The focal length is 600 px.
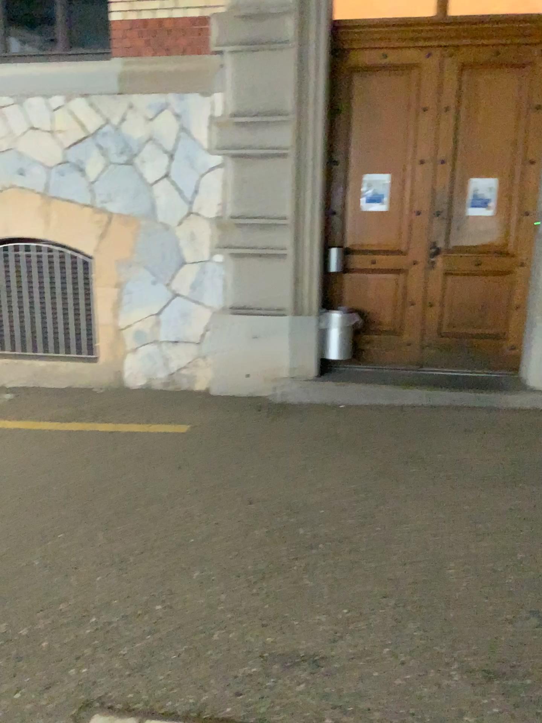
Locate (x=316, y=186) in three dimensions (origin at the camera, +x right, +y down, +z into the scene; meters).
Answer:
(0.37, -1.33, 4.79)

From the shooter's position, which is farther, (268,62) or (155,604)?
(268,62)

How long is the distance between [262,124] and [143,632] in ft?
12.7

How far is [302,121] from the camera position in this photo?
4660mm

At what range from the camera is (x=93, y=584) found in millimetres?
2627

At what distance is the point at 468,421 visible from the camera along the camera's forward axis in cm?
448

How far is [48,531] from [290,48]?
150 inches

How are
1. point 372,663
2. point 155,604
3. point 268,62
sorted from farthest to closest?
point 268,62 > point 155,604 > point 372,663

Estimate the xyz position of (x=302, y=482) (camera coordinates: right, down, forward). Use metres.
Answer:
(0.19, 0.77, 3.56)

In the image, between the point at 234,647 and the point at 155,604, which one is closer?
the point at 234,647

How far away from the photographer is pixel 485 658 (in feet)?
7.02

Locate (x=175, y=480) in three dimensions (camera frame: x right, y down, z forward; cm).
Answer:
(-58, 77, 364)

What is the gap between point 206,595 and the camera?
8.28 ft

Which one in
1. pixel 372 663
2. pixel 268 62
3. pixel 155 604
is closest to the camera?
pixel 372 663

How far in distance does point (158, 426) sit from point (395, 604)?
2570mm

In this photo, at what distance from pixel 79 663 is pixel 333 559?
1.17m

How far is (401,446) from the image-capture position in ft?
13.3

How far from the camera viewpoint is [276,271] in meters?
4.99

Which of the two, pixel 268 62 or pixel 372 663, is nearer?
pixel 372 663

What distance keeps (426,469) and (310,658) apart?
1.77m

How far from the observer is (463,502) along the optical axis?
3.25m

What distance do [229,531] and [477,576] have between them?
3.91 feet

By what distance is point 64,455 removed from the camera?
407 cm
